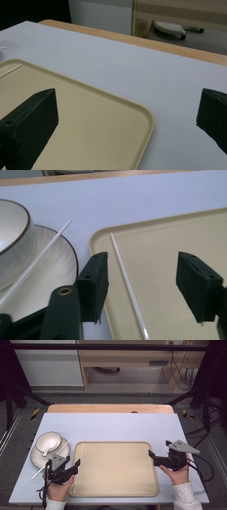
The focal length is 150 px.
Q: Compute the depth of the chopstick at (126, 276) in camera coordinates. Report lengths in cm.
A: 19.3cm
Q: Tell me the distance from the viewpoint to the surface at (54, 260). Report lengths in cm.
A: 20.6cm
Q: From this vantage point, how far off is the surface at (125, 184), in cm?
A: 37.4cm
Q: Quick one: depth of the surface at (47, 231), in cm?
A: 21.4cm
Q: What's the depth to the surface at (191, 321), in cm?
A: 15.7cm
Q: Work out how far the surface at (54, 296) is from the camera's viewpoint. Report lengths in cm.
A: 6.7cm
